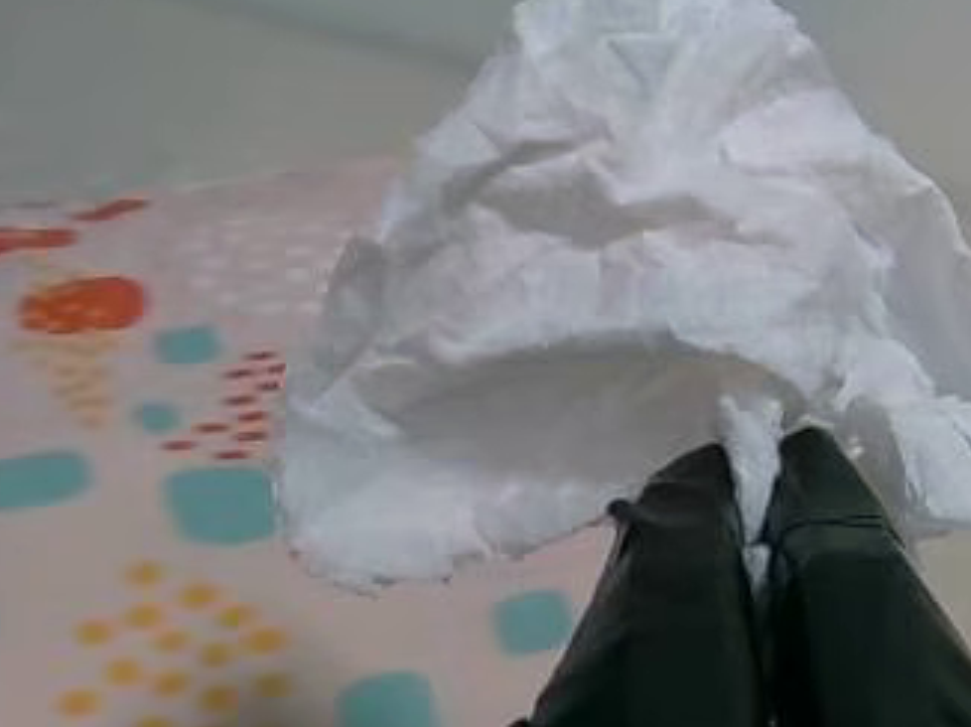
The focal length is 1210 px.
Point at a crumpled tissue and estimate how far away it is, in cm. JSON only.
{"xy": [668, 290], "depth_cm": 11.5}
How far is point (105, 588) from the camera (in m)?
0.293
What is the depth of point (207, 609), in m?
0.297
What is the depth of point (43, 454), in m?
0.315
